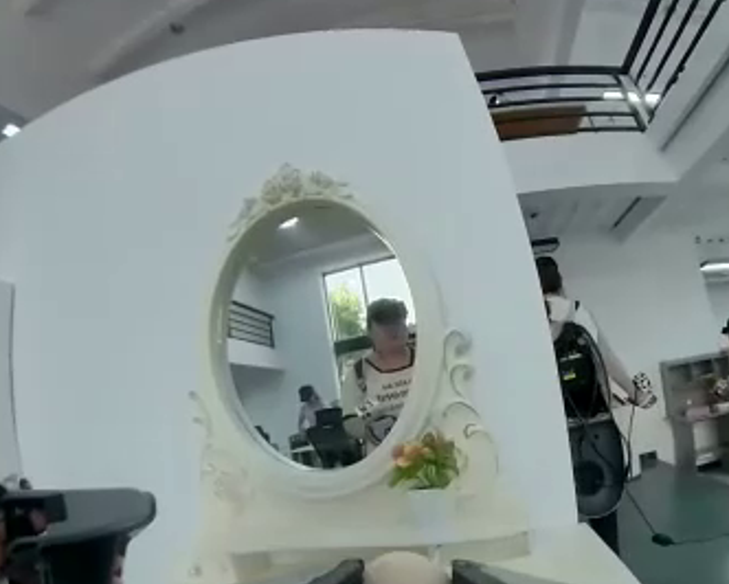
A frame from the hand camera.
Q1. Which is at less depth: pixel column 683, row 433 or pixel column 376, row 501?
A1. Between pixel column 683, row 433 and pixel column 376, row 501, the one closer to the camera is pixel column 376, row 501.

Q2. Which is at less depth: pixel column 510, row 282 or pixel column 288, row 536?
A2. Between pixel column 510, row 282 and pixel column 288, row 536, the one closer to the camera is pixel column 288, row 536.

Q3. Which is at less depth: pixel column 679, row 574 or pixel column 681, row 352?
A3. Between pixel column 679, row 574 and pixel column 681, row 352, the one closer to the camera is pixel column 679, row 574.

